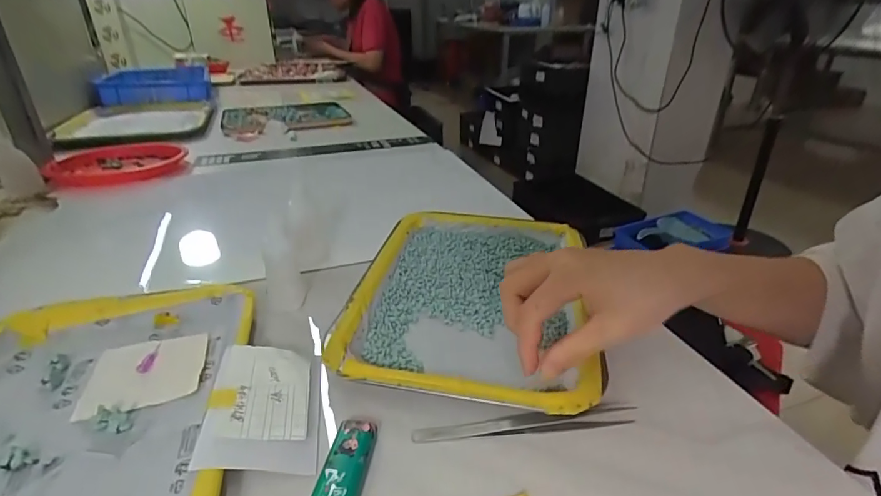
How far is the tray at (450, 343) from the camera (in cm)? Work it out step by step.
Opposite edges: (328, 332), (608, 380)
Real size: about 24.3 cm
Size in pixels = sqrt((608 - 328)^2 + (380 - 332)^2) = 284 px
Focal length: about 460 px
Distance = focal length * real size / size in pixels = 460 * 24.3 / 284 = 39.4 cm
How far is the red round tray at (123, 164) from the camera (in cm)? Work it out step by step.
Opposite edges: (42, 175), (187, 154)
Real size: about 22.1 cm
Size in pixels = sqrt((187 - 42)^2 + (175 - 154)^2) = 147 px
Distance = focal length * real size / size in pixels = 460 * 22.1 / 147 = 69.2 cm
